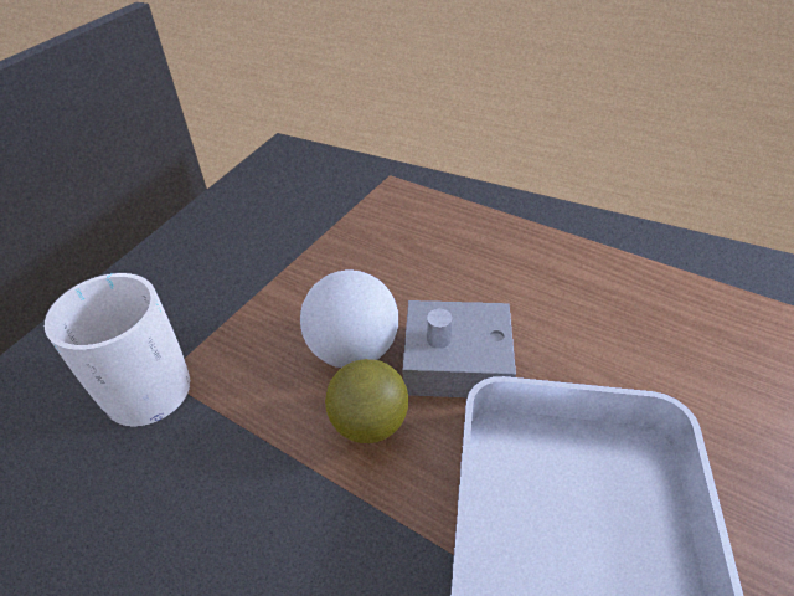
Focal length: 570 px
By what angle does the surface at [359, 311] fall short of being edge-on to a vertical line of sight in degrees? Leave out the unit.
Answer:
53
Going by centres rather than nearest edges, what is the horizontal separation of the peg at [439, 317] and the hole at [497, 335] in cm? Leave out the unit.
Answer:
4.3
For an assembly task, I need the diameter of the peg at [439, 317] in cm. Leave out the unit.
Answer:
1.8
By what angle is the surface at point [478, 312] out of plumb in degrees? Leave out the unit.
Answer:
90
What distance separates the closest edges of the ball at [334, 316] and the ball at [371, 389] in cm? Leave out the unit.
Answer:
0.5
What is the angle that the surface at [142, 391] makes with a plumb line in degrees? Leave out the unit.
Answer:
2
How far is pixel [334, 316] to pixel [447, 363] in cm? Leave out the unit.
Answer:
8.7
